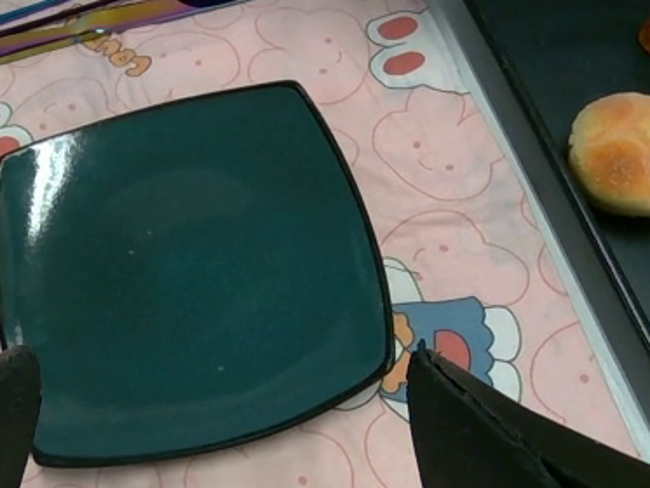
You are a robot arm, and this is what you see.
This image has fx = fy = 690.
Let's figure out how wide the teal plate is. Approximately 7.3in
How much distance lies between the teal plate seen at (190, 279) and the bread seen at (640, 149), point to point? Approximately 8.7in
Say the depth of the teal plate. Approximately 13.1in
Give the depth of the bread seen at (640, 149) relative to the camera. Approximately 12.4in
